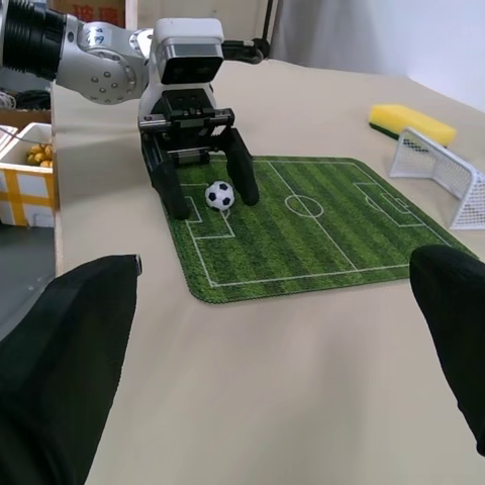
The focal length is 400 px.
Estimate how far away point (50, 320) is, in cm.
6.5
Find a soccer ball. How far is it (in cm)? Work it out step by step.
Position in the image: (220, 197)
Opposite edges: (219, 181), (219, 210)
Size in pixels = 210 − 181 = 29 px
Actual size ≈ 2.3 cm
Depth = focal length × actual size ÷ size in pixels = 400 × 2.3 ÷ 29 = 31.7 cm
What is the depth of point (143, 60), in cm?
35.5
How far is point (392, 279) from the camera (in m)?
0.283
